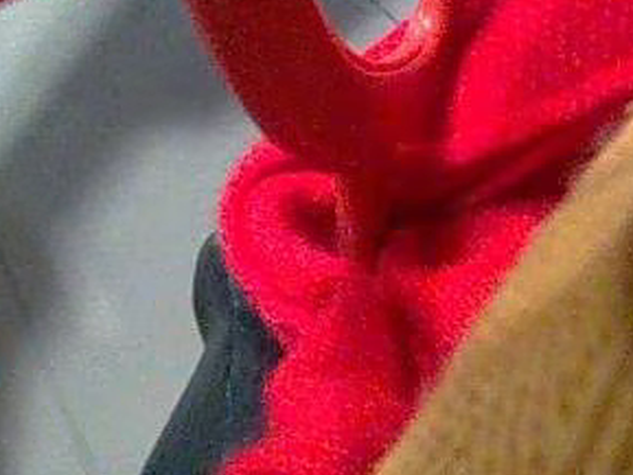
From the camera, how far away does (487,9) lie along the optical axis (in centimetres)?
7.6

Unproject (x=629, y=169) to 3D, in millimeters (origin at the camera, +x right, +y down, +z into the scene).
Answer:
(22, -5, 63)

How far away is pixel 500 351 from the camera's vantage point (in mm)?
63

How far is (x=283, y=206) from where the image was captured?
0.270ft

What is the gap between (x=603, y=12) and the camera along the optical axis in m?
0.07

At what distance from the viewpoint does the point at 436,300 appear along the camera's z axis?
71 mm

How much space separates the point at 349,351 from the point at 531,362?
1.6cm

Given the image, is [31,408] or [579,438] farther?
[31,408]

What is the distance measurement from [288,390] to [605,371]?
2.5cm

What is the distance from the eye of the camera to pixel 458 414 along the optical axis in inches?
2.45

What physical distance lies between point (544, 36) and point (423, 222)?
0.060 ft

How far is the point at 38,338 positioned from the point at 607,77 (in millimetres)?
984

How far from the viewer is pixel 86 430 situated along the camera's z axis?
3.024ft

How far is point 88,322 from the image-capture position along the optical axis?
95.4 cm

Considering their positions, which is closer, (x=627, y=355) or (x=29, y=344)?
(x=627, y=355)

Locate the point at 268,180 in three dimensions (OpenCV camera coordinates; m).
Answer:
(-0.004, -0.005, 0.083)

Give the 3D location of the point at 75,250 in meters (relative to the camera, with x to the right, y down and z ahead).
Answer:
(-0.268, 0.015, 0.987)

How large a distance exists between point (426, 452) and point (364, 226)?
0.072 feet

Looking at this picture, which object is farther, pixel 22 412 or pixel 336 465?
pixel 22 412

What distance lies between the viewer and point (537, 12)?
0.07 meters

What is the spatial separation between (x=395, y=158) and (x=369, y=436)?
22 mm
